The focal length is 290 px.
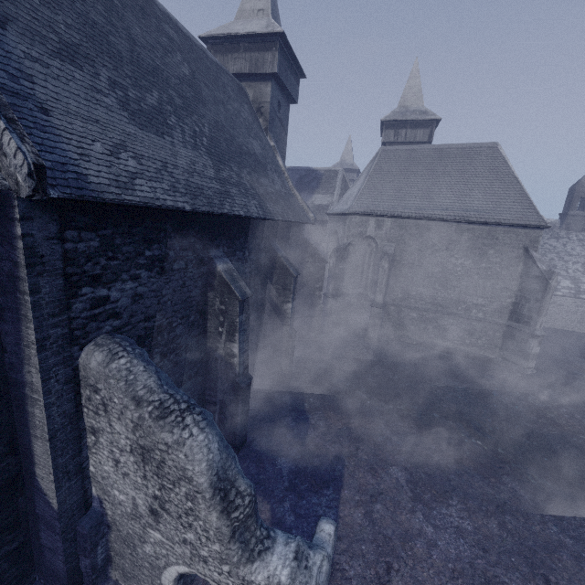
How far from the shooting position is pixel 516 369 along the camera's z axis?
1505cm

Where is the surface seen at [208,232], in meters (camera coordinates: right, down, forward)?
(-2.16, -1.55, 7.57)

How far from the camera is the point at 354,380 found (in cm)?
1347

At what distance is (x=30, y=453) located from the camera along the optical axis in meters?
4.65

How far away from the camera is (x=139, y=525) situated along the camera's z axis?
4.93m

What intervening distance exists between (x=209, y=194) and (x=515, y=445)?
12.8 m

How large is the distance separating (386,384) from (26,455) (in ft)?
40.3

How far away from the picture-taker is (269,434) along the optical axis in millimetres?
9641

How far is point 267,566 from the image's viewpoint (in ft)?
14.0

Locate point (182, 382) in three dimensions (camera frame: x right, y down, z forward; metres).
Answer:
(-2.80, 2.29, 7.44)

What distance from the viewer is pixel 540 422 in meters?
11.5

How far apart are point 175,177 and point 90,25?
3419 mm

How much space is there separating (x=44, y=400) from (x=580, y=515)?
12.5m

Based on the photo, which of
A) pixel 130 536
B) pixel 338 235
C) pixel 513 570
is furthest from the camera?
pixel 338 235

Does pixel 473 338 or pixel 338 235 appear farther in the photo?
pixel 338 235

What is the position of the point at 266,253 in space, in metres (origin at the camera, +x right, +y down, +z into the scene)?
(-1.02, -1.52, 11.42)

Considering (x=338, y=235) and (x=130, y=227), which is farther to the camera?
(x=338, y=235)

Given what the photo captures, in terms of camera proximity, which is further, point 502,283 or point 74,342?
point 502,283

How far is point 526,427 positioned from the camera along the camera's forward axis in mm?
11148

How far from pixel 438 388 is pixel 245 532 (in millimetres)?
11538

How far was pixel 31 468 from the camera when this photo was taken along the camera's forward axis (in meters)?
4.74

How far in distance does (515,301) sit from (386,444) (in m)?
11.3

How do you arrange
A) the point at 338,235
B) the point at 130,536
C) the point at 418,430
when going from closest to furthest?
the point at 130,536
the point at 418,430
the point at 338,235
